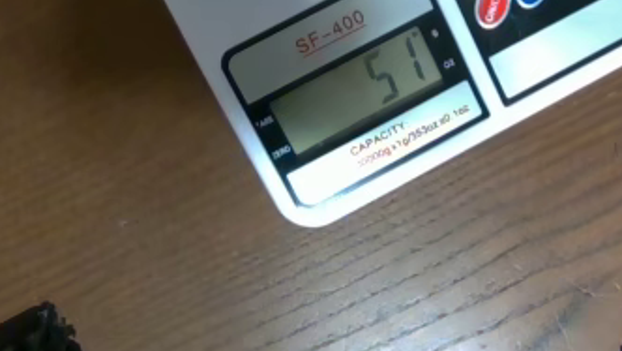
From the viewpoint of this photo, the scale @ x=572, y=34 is 184mm away.
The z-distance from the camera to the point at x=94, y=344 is 207mm.
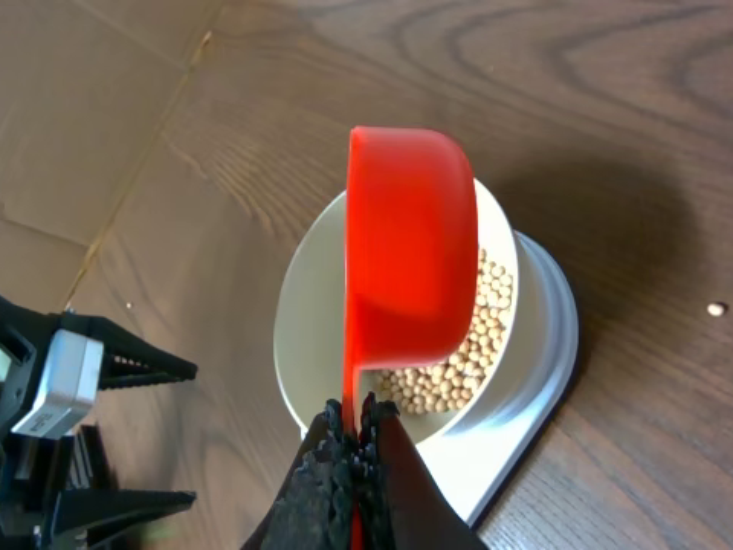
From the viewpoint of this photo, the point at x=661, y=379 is 265mm away.
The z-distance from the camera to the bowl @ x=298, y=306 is 329mm.
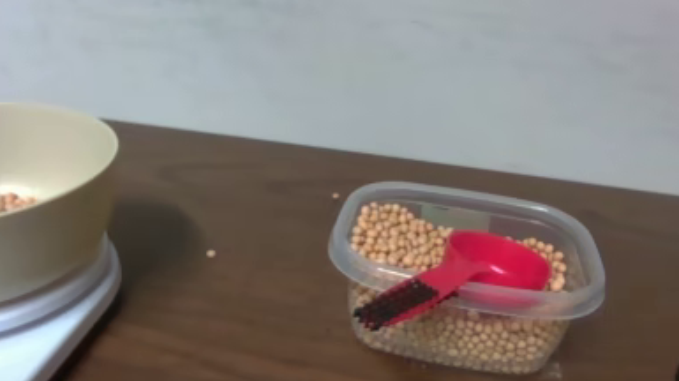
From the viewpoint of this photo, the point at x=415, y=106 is 599mm away.
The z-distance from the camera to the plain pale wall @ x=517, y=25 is 549mm.
